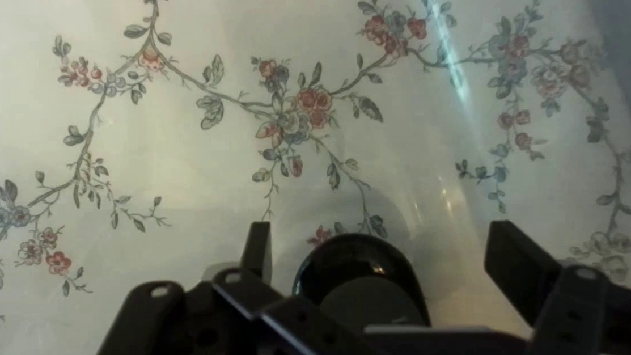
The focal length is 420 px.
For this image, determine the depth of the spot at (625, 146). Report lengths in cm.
roughly 18.9 cm
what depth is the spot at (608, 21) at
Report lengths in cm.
roughly 19.4 cm
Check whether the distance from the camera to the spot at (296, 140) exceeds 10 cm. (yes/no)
yes
